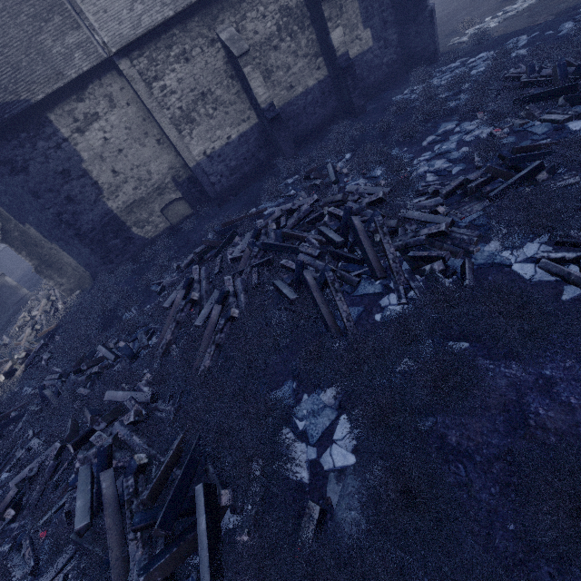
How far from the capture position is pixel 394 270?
568 centimetres

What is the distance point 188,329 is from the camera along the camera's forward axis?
7348mm

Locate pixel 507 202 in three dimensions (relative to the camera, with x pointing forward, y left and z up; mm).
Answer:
(5211, -3884, 1571)

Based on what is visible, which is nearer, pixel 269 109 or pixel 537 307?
pixel 537 307

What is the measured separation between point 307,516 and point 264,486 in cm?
79

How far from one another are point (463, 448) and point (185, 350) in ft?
17.6

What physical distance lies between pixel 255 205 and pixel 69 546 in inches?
452

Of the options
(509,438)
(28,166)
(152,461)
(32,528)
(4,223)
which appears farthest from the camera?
(4,223)

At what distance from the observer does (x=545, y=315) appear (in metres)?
4.07

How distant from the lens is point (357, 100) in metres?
14.4

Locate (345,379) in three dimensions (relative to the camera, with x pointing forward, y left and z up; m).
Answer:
(4.54, -0.86, -1.38)

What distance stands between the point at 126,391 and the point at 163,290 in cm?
489

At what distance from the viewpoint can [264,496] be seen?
400cm

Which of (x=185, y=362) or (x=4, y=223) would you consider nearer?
(x=185, y=362)

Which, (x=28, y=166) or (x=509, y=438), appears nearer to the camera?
(x=509, y=438)

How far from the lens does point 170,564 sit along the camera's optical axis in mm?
3578

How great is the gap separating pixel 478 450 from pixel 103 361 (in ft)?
31.6

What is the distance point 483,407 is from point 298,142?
49.4 ft

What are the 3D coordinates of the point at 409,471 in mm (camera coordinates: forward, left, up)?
(3416, -1404, -2130)

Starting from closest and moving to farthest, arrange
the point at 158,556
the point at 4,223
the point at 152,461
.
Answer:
the point at 158,556 < the point at 152,461 < the point at 4,223

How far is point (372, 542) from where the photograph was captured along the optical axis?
3.11 m

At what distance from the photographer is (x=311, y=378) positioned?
496 cm

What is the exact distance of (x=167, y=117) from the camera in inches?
497
